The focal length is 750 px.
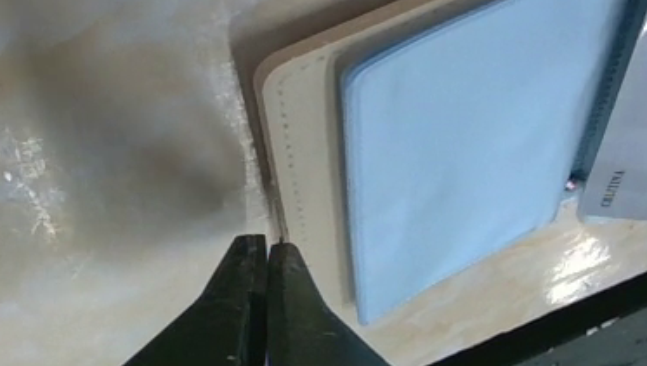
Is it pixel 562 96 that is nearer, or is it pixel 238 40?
pixel 238 40

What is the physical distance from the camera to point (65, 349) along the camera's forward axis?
0.524ft

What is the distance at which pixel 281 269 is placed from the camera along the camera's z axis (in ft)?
0.404

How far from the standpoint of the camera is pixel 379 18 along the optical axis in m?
0.121

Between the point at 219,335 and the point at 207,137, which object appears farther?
the point at 207,137

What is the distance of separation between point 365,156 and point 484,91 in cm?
2.6

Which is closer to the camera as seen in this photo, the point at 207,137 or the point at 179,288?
the point at 207,137

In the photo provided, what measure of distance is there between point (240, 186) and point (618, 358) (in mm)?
305

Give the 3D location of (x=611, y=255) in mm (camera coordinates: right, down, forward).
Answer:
(102, 26, 276)

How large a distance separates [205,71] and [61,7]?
2.7 centimetres

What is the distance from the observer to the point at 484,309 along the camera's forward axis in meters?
0.259

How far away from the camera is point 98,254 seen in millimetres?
140

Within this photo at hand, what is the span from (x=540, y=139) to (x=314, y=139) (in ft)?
0.195

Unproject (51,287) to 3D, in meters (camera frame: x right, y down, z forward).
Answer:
(-0.053, 0.020, 0.141)

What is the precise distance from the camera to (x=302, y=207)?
14.9cm

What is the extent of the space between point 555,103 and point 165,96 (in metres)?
0.085

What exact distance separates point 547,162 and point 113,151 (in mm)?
103

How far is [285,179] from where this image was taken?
0.140 metres

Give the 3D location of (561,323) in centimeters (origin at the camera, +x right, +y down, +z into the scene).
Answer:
(9.8, 5.8, 32.2)

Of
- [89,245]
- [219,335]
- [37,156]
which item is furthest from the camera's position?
[89,245]

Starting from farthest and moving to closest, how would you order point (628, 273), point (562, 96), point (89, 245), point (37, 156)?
point (628, 273) > point (562, 96) > point (89, 245) > point (37, 156)

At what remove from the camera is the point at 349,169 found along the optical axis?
5.55 inches

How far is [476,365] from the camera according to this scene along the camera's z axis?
311 millimetres
